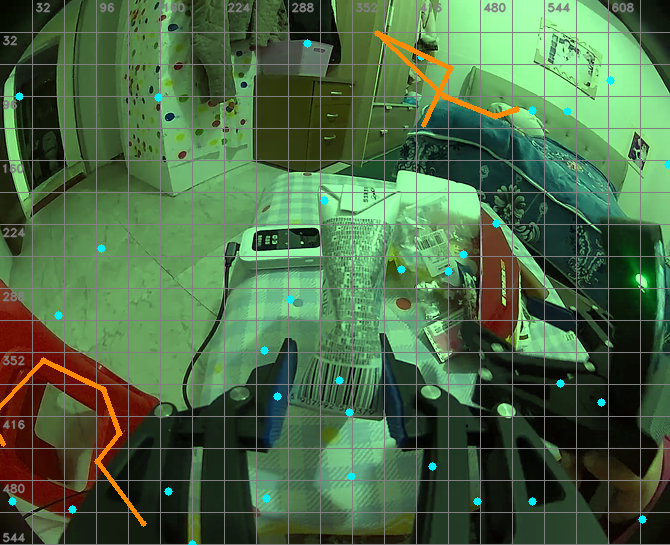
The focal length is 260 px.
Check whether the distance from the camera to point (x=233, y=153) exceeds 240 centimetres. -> no
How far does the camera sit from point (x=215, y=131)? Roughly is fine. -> roughly 113 centimetres
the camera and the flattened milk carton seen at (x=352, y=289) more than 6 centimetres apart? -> yes
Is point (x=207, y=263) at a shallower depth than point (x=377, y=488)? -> no
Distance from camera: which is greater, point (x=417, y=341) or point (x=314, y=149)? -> point (x=314, y=149)
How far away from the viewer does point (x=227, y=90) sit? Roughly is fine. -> roughly 88 centimetres
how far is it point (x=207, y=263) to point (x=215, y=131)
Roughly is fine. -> roughly 84 centimetres
